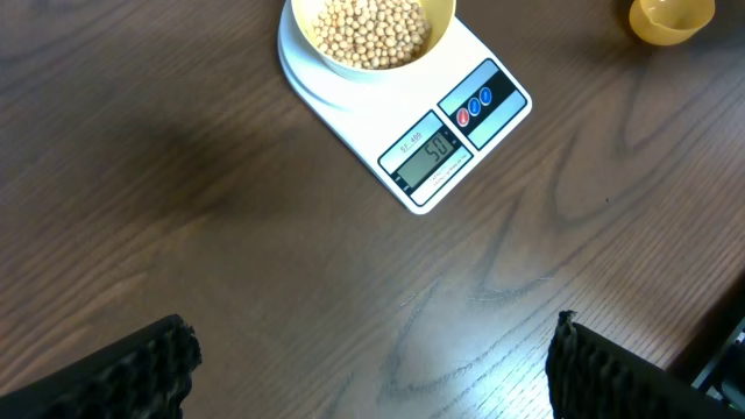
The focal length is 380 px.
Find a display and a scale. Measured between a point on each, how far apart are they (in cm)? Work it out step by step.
Display: pixel (435, 150), depth ≈ 32.8 cm
Scale: pixel (423, 123), depth ≈ 32.7 cm
Gap across the image ≈ 2.6 cm
Depth gap = 32.8 - 32.7 = 0.1 cm
Distance = sqrt(gap across the image^2 + depth gap^2) = sqrt(2.6^2 + 0.1^2) = 2.6 cm
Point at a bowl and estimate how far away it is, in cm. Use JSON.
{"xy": [355, 75], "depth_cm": 28.1}
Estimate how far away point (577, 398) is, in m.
0.087
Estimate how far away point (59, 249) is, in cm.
31.8
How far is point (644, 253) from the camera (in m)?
0.345
